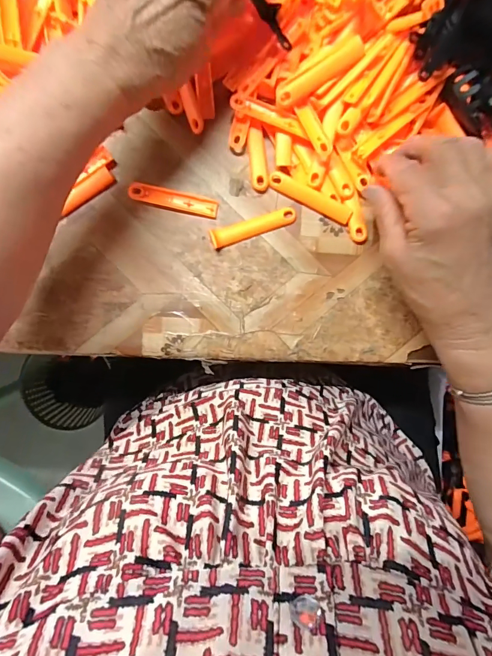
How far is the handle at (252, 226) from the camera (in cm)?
32.6
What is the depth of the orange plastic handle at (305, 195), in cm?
32.4
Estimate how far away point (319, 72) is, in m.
0.29
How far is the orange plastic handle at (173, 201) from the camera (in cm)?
32.5
